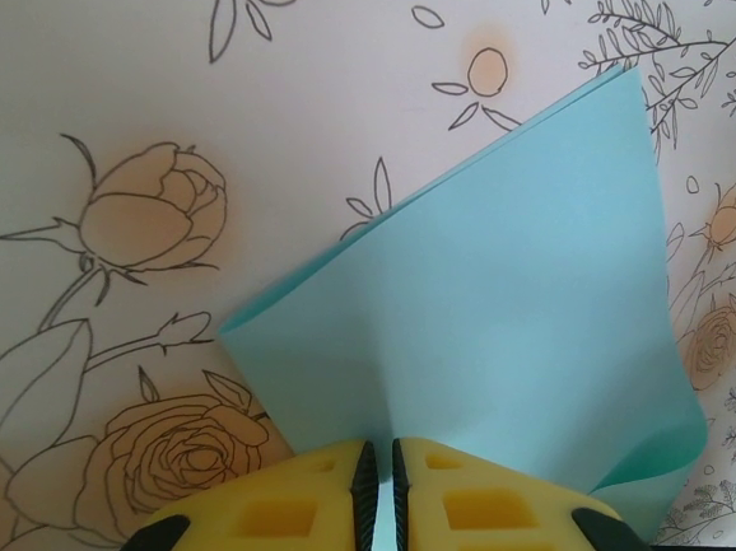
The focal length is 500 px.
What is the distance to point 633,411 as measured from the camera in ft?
0.436

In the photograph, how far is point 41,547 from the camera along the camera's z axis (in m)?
0.070

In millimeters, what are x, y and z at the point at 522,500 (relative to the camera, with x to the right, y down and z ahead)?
(21, 31, 68)

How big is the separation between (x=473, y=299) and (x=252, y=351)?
0.043m

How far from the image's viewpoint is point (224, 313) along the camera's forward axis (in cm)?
7.4

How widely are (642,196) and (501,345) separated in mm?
49

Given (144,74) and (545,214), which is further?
(545,214)

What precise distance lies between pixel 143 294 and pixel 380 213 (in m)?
0.038

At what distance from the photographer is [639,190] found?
0.111 meters

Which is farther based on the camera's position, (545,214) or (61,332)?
(545,214)

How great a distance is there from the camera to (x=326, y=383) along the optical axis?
8.5cm

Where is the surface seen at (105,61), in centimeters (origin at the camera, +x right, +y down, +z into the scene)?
(-3.2, -2.6, 5.9)

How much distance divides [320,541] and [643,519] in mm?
136

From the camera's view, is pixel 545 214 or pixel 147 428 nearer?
pixel 147 428

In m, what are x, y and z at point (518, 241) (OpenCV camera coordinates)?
(0.030, -0.007, 0.097)

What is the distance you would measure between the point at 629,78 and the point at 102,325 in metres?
0.107

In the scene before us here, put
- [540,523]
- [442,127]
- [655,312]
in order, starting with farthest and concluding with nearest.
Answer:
[655,312], [442,127], [540,523]

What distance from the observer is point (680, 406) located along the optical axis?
0.144 meters

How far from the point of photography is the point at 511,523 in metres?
0.070

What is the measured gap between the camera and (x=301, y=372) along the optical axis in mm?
82

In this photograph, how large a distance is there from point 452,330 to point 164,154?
58 millimetres

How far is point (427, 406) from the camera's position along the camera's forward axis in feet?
0.317

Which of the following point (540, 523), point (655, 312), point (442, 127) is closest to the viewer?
point (540, 523)
